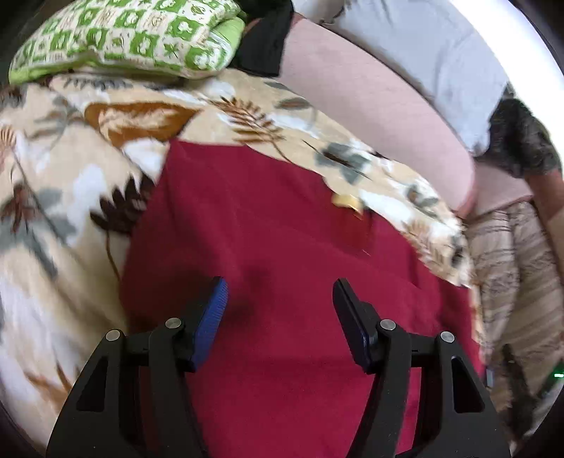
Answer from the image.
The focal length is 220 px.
Input: is the surface at (232, 151) closer than 0.1 metres to the camera
Yes or no?
Output: No.
Input: Give the depth of the surface at (330, 83) relative to the camera. Use m.
Output: 0.362 metres.
Input: The surface at (243, 95) closer than 0.2 metres to the lens? Yes or no?
Output: No.
Input: What's the range from the camera to the surface at (422, 354), in m?
Output: 0.062 metres.
